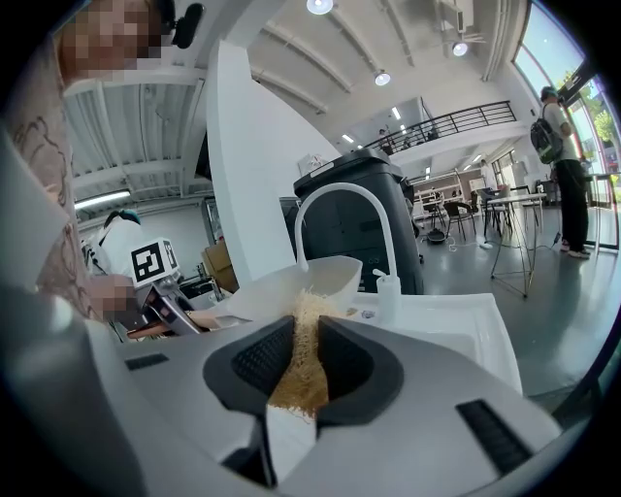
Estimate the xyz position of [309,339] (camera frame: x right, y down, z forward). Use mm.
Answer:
(0, 77, 107)

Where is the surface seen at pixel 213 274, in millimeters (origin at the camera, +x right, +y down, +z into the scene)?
(-1030, 315, 1410)

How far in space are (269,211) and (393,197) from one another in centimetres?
56.1

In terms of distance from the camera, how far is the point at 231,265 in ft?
4.790

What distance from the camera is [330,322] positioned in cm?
9.6

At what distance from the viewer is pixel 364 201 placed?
0.609m

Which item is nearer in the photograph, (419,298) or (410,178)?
(419,298)

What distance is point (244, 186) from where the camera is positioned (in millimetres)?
558

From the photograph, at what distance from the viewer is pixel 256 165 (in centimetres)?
60.5

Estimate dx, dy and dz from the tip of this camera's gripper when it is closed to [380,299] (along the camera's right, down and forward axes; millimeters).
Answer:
(182, 79, 217)

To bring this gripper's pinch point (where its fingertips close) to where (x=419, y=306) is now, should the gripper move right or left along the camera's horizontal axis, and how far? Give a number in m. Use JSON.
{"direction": "right", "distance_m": 0.295}

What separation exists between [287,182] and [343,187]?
1.853 metres

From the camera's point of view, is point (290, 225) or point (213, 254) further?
point (213, 254)

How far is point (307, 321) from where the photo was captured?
0.111 m

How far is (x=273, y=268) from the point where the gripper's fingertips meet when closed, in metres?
0.536

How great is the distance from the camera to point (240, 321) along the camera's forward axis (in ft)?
0.704

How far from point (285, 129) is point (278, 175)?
1.016 m

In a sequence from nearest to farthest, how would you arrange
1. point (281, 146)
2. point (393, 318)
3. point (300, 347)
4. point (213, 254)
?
point (300, 347), point (393, 318), point (213, 254), point (281, 146)

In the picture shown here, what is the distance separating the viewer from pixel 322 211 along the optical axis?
29.36 inches

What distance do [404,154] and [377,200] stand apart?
234.76 inches

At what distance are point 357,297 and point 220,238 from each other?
200.2 centimetres

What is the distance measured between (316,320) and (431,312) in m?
0.350

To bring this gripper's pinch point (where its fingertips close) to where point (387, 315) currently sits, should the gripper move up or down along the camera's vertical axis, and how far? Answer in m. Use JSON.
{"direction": "down", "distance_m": 0.122}

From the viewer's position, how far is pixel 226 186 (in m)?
0.518

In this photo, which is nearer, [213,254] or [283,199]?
[283,199]

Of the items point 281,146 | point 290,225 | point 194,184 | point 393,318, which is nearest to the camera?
point 393,318

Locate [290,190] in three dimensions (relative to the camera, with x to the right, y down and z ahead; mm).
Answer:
(-258, -763, 1968)
